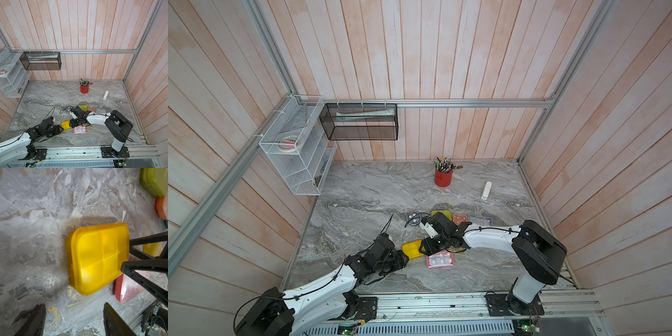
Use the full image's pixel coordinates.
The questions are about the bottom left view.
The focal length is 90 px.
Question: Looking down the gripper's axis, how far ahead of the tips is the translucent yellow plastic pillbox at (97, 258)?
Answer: ~3 cm

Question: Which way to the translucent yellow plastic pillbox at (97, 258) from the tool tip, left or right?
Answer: right

